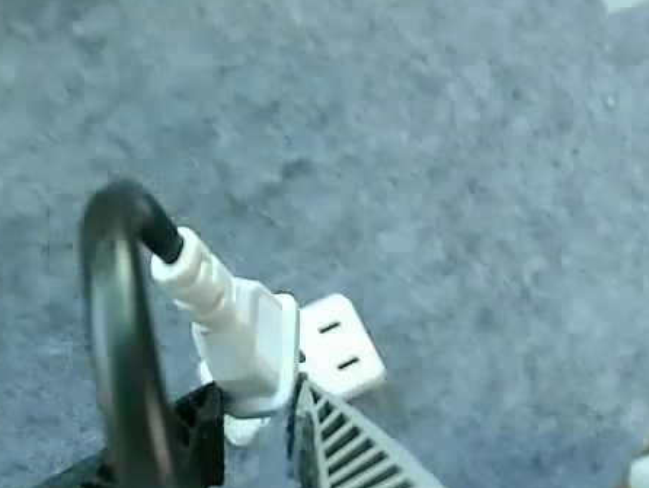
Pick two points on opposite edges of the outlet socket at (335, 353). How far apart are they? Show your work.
True size ~ 3.1 cm
Edges: (310, 304), (357, 396)
Size in pixels = sqrt((357 - 310)**2 + (396 - 304)**2) = 103 px
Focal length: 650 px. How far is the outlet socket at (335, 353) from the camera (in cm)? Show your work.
Distance = focal length * true size / size in pixels = 650 * 3.1 / 103 = 19.6 cm
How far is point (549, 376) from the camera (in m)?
0.20
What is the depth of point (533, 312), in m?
0.21
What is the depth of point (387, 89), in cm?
21.9
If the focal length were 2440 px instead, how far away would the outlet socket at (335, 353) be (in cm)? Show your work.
Distance = focal length * true size / size in pixels = 2440 * 3.1 / 103 = 73.4 cm
